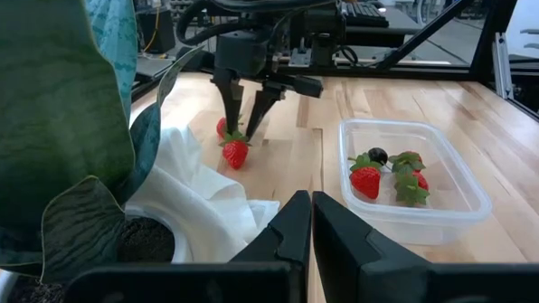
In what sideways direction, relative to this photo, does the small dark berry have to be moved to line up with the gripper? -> left
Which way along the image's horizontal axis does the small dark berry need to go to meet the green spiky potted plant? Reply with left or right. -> left
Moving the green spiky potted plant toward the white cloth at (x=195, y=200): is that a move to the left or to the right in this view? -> right
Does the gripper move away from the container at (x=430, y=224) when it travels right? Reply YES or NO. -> NO
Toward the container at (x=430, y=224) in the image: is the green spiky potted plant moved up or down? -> down
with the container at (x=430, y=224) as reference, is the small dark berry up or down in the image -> up
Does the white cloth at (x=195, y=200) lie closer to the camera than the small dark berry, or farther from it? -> closer
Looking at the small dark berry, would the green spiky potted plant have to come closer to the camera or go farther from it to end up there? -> farther
